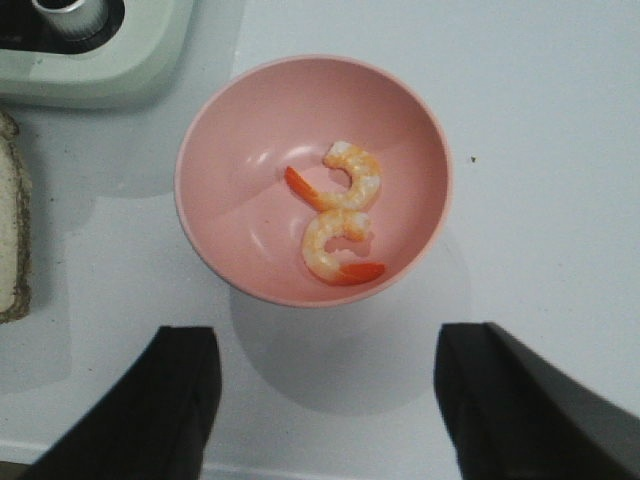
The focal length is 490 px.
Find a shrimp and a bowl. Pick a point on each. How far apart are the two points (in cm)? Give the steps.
Shrimp: at (338, 222), depth: about 27.4 cm
Bowl: at (278, 115), depth: about 28.0 cm
Offset across the image: about 7.0 cm
Depth offset = 28.0 - 27.4 = 0.6 cm
Distance = sqrt(offset across the image^2 + depth offset^2) = sqrt(7.0^2 + 0.6^2) = 7.0 cm
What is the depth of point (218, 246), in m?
0.246
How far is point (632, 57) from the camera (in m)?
0.326
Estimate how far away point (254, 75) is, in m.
0.259
